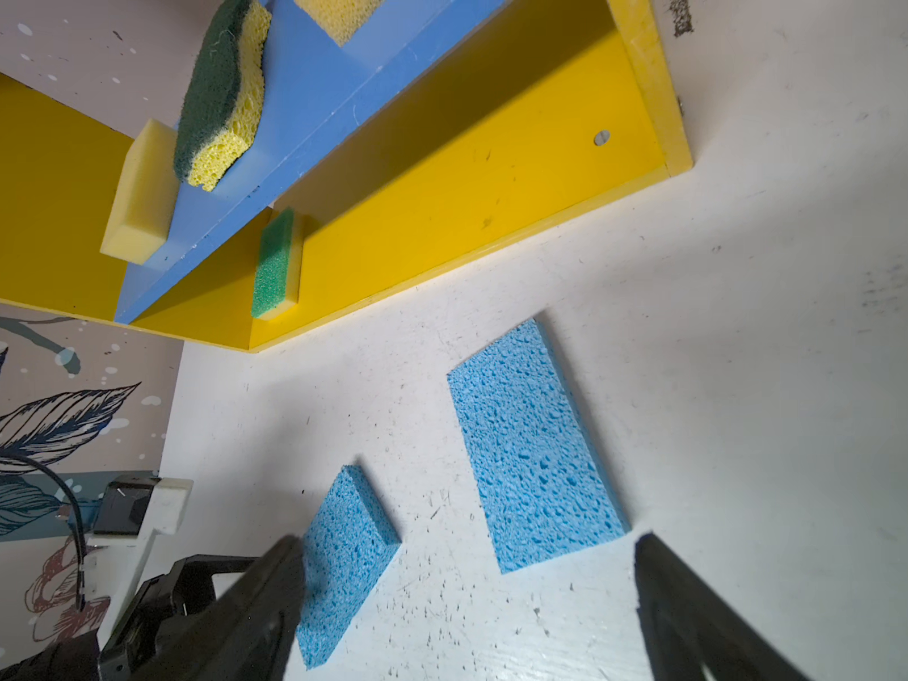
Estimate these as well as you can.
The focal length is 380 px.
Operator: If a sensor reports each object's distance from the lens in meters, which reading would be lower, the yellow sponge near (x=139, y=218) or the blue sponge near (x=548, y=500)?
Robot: the blue sponge
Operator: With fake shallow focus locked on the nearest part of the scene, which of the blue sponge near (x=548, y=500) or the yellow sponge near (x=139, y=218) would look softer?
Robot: the yellow sponge
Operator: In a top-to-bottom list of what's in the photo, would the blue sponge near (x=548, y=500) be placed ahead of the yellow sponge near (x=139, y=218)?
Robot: no
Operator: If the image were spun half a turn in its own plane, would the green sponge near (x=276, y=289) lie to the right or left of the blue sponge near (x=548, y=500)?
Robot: right
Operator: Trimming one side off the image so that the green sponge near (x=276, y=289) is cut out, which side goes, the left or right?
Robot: left
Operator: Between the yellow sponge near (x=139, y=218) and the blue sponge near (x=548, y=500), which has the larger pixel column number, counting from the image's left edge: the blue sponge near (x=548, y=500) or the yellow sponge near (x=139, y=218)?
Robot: the blue sponge
